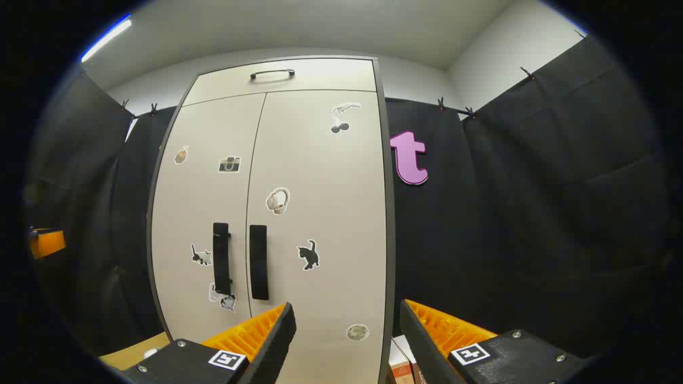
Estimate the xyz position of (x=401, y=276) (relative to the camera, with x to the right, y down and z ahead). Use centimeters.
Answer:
(30.3, 47.7, 98.5)

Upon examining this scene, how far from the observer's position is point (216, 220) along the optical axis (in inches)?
16.11

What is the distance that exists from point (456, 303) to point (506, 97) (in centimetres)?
132.1

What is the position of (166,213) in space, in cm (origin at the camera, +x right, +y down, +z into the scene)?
(-44.9, 5.2, 41.8)

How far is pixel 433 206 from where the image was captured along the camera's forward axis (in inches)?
44.24

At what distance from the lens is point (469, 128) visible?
1147 mm

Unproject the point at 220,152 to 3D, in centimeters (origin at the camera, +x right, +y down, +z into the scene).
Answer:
(-28.1, -10.9, 44.5)

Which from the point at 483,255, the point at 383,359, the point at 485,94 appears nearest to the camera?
the point at 383,359

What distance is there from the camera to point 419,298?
3.141 ft

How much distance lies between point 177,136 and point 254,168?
1.019ft

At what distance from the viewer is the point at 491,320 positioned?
2.211 ft

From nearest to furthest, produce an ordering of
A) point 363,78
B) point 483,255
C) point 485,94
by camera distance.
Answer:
point 363,78 < point 483,255 < point 485,94

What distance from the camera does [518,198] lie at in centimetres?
74.5

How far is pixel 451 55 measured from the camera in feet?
6.264

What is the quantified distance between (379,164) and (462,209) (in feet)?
3.134

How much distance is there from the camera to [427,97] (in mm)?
2106

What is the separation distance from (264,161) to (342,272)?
0.300 meters

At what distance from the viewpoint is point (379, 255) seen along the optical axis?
1.275 feet

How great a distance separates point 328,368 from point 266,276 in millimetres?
283

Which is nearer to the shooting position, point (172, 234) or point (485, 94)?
point (172, 234)

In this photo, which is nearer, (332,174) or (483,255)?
(332,174)

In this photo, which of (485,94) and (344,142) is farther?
(485,94)

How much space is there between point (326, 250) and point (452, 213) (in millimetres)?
1002
